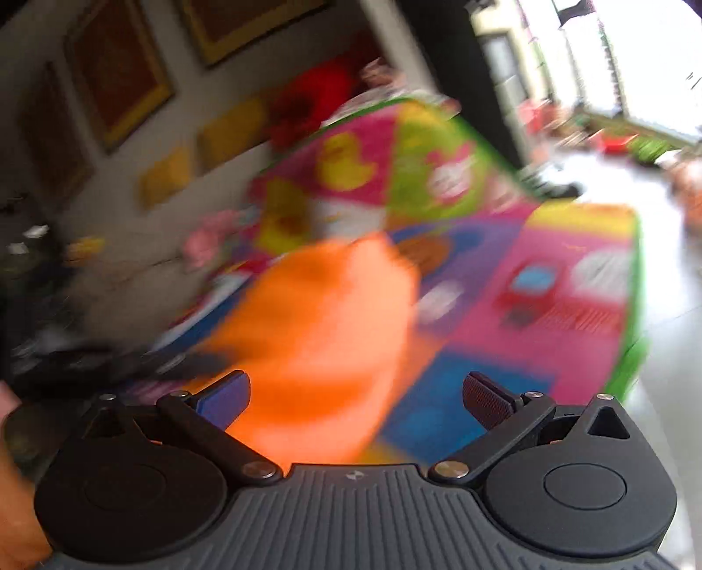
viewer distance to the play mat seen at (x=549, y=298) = 0.8 ft.
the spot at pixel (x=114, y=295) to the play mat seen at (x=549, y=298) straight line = 6.1 ft.
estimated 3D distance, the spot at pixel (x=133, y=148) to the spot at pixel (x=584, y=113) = 11.8 ft.
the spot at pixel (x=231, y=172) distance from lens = 4.4 ft.
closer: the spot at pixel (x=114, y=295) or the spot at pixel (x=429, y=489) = The spot at pixel (x=429, y=489).
